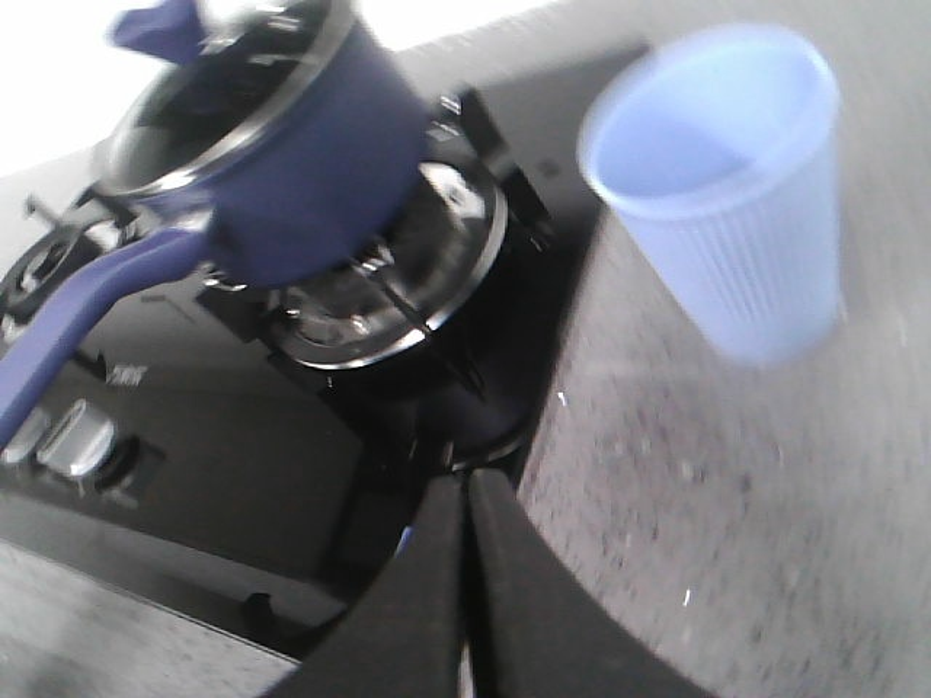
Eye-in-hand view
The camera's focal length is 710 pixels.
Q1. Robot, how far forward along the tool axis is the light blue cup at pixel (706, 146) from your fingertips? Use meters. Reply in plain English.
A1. 0.191 m in the pointing direction.

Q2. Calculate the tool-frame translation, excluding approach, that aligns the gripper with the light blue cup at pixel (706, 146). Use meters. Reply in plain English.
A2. The gripper should go 0.095 m to the right and 0.041 m up.

